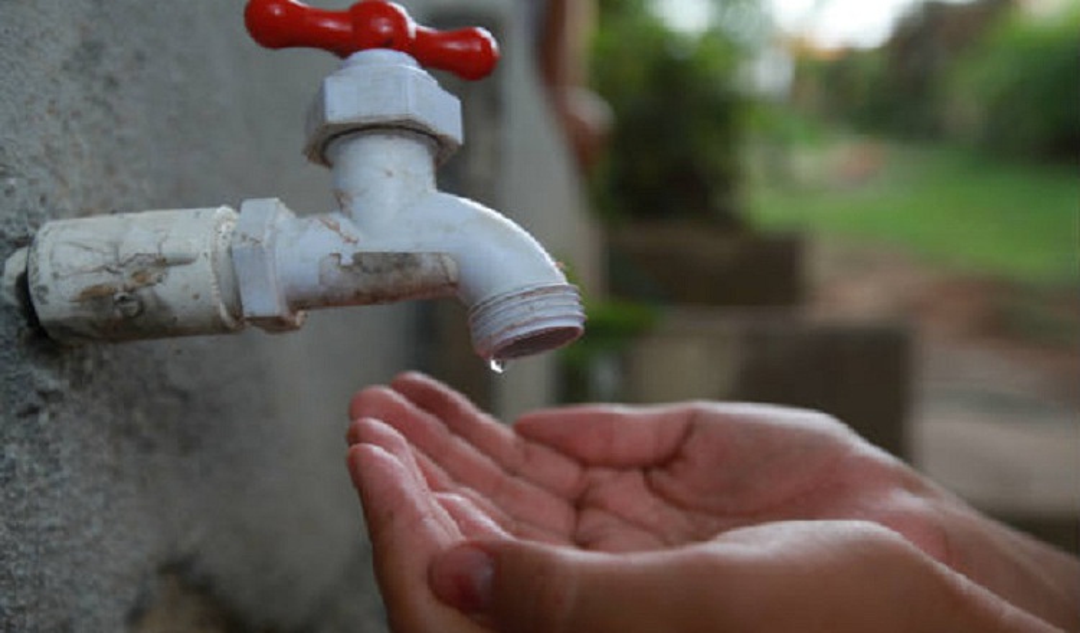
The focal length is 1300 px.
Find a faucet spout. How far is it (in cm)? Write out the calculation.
Pixel: (460, 233)
Opposite edges: (336, 141), (572, 340)
Span in the image = √((572 - 336)² + (340 - 141)²) = 309 px
Physical span ≈ 7.3 cm
Depth = focal length · physical span / span in the image = 1300 · 7.3 / 309 = 30.7 cm
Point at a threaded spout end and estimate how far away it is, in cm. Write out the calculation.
Pixel: (526, 321)
Opposite edges: (473, 335), (582, 308)
Span in the image = √((582 - 473)² + (335 - 308)²) = 112 px
Physical span ≈ 2.6 cm
Depth = focal length · physical span / span in the image = 1300 · 2.6 / 112 = 30.2 cm
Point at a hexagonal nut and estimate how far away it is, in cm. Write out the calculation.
Pixel: (382, 104)
Opposite edges: (311, 105), (460, 102)
Span in the image = √((460 - 311)² + (105 - 102)²) = 149 px
Physical span ≈ 3.5 cm
Depth = focal length · physical span / span in the image = 1300 · 3.5 / 149 = 30.5 cm
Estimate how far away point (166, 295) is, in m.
0.299
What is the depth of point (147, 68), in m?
0.344
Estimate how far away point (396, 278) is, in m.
0.307
